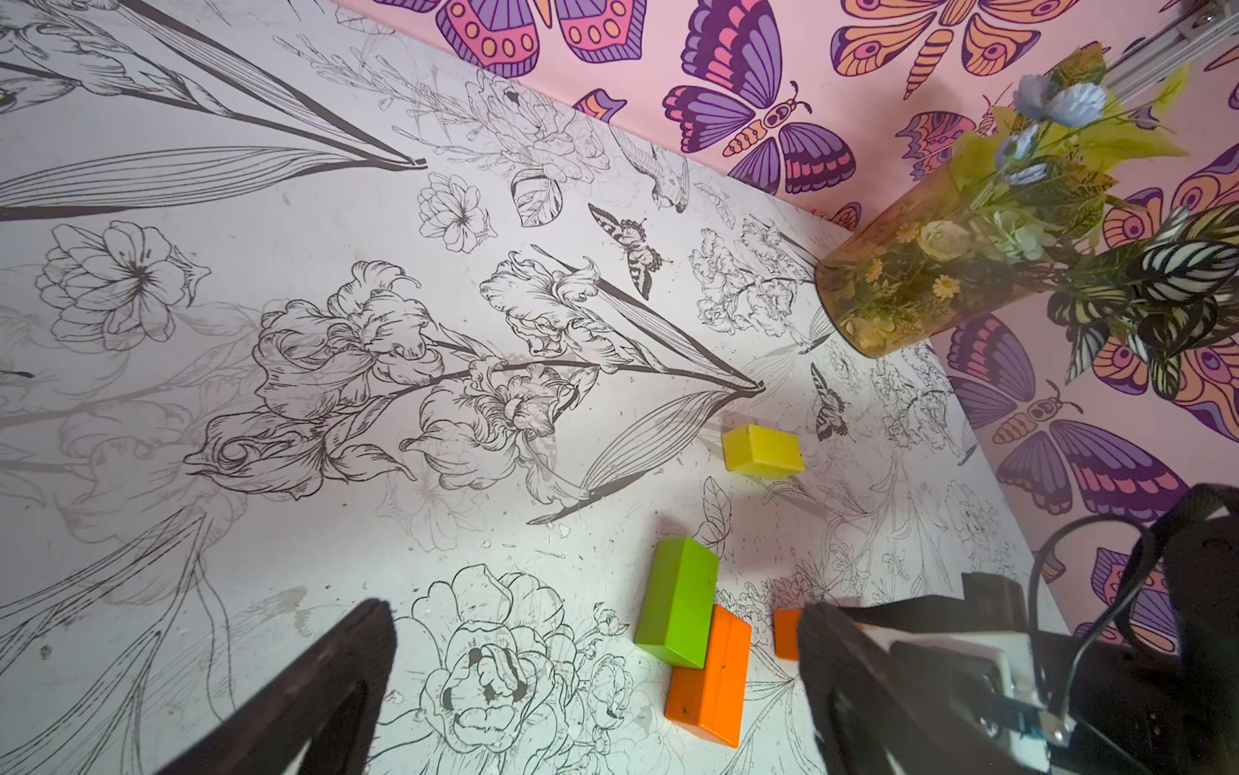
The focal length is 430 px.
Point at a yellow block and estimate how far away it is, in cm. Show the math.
Position in the image: (759, 450)
Edges: (723, 445), (802, 459)
Span in the image = √((802 − 723)² + (459 − 445)²) = 80 px
True span ≈ 6.6 cm
Depth = focal length × true span / span in the image = 430 × 6.6 / 80 = 35.5 cm
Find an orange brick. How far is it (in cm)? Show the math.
Position in the image: (707, 692)
Edges: (674, 667), (746, 680)
Span in the image = √((746 − 674)² + (680 − 667)²) = 73 px
True span ≈ 4.1 cm
Depth = focal length × true span / span in the image = 430 × 4.1 / 73 = 24.2 cm
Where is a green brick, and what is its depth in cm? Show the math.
Position in the image: (673, 628)
Edges: (645, 596), (713, 606)
Span in the image = √((713 − 645)² + (606 − 596)²) = 69 px
True span ≈ 4.0 cm
Depth = focal length × true span / span in the image = 430 × 4.0 / 69 = 24.9 cm
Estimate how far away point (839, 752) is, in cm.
8.1
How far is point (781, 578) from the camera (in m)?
0.337
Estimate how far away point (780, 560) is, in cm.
34.3
